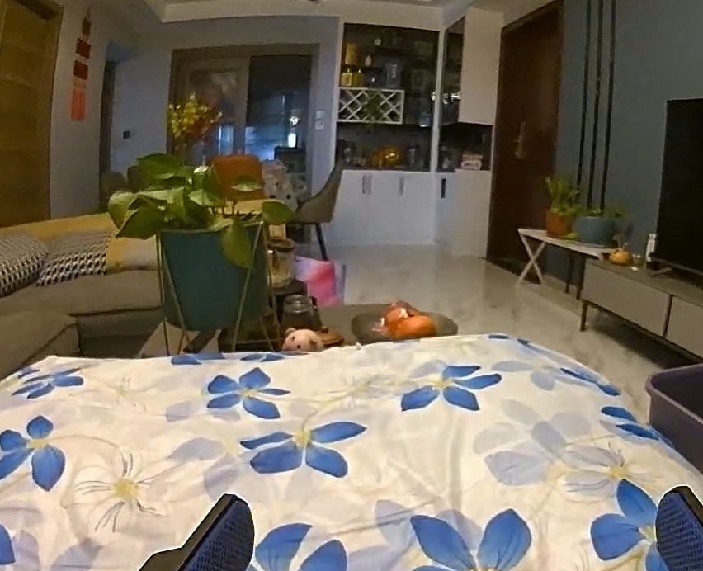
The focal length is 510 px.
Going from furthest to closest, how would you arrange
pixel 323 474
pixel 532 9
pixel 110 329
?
1. pixel 532 9
2. pixel 110 329
3. pixel 323 474

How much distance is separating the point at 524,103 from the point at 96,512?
426.8cm

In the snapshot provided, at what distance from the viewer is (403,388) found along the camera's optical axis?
0.469m

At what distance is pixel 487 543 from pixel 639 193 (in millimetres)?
2724

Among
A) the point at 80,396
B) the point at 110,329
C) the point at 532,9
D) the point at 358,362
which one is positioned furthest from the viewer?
the point at 532,9

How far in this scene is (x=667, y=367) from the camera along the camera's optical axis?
6.084ft

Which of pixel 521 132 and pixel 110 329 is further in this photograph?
pixel 521 132

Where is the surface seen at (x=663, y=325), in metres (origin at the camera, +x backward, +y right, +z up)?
(-1.762, 1.260, -0.132)

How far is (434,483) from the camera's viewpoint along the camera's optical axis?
0.324 meters

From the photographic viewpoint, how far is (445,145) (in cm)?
480.9

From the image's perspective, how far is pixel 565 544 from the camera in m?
0.244

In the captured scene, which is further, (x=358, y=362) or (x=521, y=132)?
(x=521, y=132)

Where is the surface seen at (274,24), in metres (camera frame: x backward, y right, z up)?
(-4.563, -0.884, 2.626)

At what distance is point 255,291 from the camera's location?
0.758 metres

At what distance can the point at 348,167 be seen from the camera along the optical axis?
500.8 centimetres

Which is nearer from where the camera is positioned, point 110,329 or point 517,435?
point 517,435

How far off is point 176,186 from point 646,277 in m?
2.036

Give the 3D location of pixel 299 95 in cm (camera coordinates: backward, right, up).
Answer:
(-483.8, -58.1, 191.8)

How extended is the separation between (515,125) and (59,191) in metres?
3.681

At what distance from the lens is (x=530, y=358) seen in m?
0.515

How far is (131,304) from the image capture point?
1598 millimetres

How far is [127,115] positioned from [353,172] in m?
2.431

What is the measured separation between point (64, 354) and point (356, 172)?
3.947m
